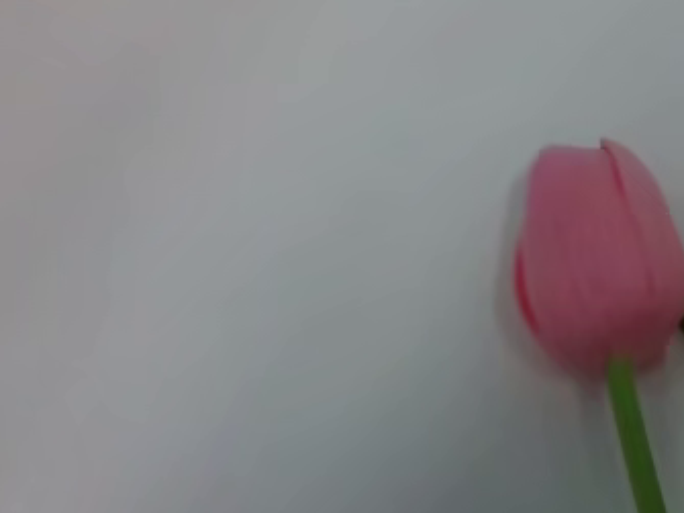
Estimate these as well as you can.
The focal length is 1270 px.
Find the distance between the spot at pixel (60, 450) and the camera. (Unit: cm)
Roughly 30.1 centimeters
please estimate depth for the spot at pixel (662, 70)
(Unit: cm)
Roughly 31.9 centimeters
Depth reading at the spot at pixel (68, 334)? (Unit: cm)
Roughly 31.2 centimeters
How much is the distance from the spot at pixel (86, 68) to the spot at pixel (60, 450)? (Unit: cm)
Roughly 10.3 centimeters
What's the depth of the spot at pixel (19, 430) in this frame? (Unit: cm)
Roughly 30.4 centimeters
